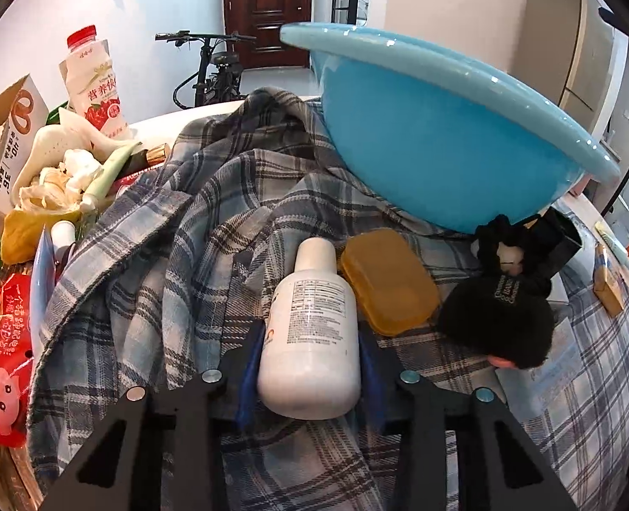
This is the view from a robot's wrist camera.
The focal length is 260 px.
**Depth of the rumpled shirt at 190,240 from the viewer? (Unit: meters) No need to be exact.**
0.14

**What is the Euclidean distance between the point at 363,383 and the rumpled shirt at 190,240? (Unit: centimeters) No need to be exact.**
12

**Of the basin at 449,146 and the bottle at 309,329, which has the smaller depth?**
bottle

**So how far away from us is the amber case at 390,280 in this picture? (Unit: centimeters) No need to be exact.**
13

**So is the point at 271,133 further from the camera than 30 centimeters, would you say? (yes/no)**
No

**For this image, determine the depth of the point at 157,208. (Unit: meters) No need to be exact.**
0.14

